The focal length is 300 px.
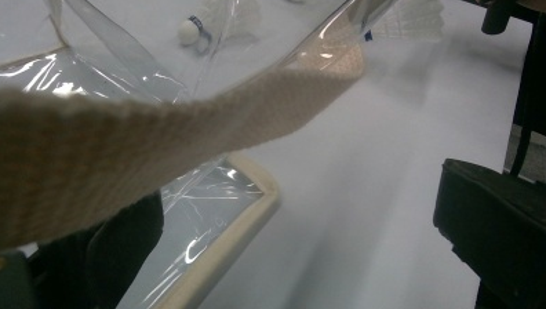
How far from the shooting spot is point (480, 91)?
311 mm

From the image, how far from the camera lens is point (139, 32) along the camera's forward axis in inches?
11.94

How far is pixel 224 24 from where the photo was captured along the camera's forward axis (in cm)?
29.7

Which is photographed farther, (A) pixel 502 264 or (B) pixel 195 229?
(B) pixel 195 229

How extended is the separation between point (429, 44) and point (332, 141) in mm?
242

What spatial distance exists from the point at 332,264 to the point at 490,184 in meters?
0.107

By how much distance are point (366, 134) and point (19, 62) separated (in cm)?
28.5

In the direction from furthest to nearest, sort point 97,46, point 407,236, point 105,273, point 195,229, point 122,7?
point 122,7, point 97,46, point 407,236, point 195,229, point 105,273

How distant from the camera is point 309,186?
0.196m

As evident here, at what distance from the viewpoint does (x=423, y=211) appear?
0.642 ft

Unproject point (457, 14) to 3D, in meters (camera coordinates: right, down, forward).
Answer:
(0.282, -0.214, 0.459)

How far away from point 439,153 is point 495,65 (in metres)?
0.209

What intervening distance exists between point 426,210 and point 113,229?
190mm

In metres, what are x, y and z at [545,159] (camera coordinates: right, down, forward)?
(1.223, 0.022, 1.357)

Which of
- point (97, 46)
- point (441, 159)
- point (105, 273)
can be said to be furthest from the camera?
point (97, 46)

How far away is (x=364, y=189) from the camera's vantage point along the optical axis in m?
0.201

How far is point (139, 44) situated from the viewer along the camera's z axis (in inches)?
11.18

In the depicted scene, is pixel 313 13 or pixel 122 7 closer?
pixel 122 7

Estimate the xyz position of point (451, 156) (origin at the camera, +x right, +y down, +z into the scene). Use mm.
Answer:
(140, 2, 236)

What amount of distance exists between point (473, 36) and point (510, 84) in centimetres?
11.6

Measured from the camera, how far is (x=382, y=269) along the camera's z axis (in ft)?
0.539

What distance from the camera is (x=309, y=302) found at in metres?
0.147

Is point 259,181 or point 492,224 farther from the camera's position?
point 259,181
